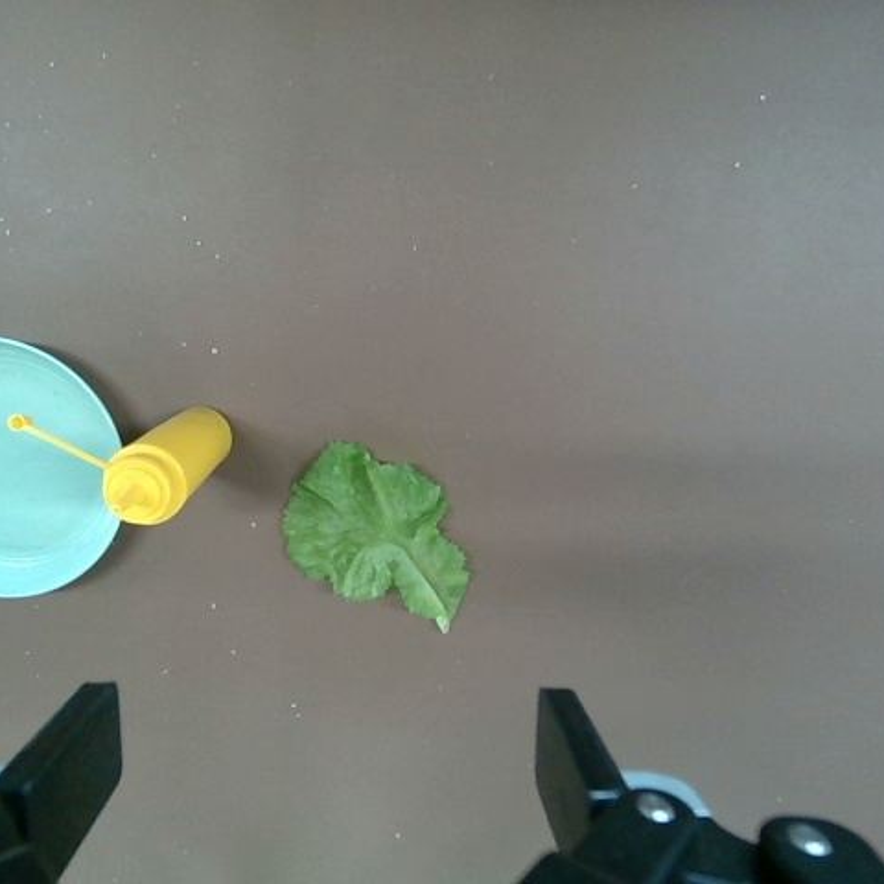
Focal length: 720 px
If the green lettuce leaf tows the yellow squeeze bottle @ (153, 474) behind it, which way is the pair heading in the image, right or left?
Right.
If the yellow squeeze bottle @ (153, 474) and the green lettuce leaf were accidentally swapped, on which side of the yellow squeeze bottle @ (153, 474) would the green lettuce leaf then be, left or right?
Left.
